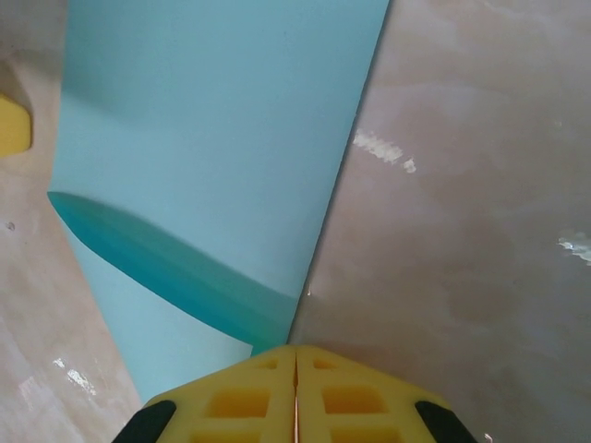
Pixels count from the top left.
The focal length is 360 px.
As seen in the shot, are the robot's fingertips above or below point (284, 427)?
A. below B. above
B.
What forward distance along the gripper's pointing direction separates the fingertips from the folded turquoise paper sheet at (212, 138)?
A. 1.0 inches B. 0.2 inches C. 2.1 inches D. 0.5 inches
A.
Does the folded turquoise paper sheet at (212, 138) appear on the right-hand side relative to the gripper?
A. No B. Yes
A.
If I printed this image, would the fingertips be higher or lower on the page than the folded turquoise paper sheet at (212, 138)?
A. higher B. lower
B.
